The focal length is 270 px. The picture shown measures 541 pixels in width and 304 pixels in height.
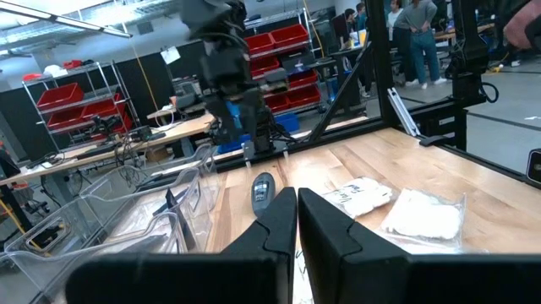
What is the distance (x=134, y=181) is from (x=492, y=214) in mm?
878

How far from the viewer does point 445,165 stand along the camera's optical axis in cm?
49.5

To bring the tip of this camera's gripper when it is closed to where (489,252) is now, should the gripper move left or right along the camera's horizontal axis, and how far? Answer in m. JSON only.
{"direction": "right", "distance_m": 0.226}

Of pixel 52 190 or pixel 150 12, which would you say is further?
pixel 150 12

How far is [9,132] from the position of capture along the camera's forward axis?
3.767m

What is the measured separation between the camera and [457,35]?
2.419ft

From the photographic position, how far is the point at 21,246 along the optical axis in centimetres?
37.8

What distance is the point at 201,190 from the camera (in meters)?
0.494

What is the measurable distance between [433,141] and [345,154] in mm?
189

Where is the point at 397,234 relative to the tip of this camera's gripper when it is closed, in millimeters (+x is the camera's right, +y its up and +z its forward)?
(151, -84, 242)

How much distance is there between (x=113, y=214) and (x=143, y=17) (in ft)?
14.075

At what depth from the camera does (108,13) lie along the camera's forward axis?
382.8cm

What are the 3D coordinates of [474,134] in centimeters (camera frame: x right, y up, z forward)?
(179.7, 17.8, 241.3)

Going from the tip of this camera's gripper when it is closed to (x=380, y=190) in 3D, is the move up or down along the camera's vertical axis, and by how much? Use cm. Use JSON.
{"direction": "down", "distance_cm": 3.8}

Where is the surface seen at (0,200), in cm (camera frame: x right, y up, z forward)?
(-208.1, -35.1, 207.3)

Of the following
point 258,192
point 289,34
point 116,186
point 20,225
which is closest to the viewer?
point 258,192

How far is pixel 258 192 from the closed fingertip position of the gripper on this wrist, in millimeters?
405

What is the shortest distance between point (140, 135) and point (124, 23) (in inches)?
108.80

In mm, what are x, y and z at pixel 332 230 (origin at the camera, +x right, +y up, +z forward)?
(15, -19, 70)

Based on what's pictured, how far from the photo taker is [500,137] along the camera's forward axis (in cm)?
225.5

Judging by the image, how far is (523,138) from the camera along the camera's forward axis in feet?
7.027

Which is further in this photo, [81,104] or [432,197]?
[81,104]

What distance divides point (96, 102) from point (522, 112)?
489.6 cm

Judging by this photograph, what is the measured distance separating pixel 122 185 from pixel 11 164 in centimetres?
213.6

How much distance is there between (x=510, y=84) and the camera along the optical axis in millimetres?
3533

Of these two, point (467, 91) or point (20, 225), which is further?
point (20, 225)

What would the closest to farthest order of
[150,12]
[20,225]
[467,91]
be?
1. [467,91]
2. [20,225]
3. [150,12]
